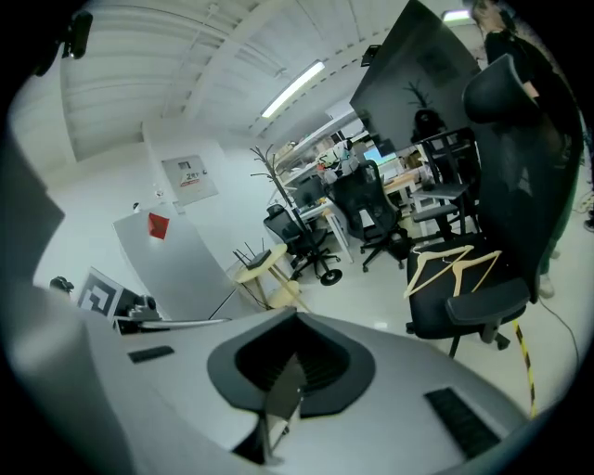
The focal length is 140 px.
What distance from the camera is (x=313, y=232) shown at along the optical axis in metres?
2.164

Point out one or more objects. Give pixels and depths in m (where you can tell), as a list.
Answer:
- hangers (455, 265)
- coat rack (276, 181): 1.405 m

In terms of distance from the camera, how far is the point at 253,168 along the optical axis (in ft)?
7.971

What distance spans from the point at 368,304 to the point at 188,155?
248.2cm

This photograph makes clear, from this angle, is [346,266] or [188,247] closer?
[188,247]

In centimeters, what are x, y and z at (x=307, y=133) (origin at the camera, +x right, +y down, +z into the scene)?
(29.5, -272.3, 320.7)

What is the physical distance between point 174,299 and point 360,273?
1690 mm

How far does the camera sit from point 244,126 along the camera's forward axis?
2394mm

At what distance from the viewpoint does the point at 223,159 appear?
1687 millimetres

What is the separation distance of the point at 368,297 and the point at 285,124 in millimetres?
3592

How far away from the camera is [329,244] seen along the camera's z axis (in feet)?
8.459

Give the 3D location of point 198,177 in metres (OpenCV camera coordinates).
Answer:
(-1.125, -0.674, 1.349)

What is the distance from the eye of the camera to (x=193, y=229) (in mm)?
937

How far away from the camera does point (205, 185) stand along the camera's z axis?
1408mm

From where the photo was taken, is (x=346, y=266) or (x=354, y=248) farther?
(x=354, y=248)

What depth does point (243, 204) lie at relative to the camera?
1.776 meters

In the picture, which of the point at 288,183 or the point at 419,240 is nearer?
the point at 419,240

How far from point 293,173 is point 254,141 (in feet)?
4.032
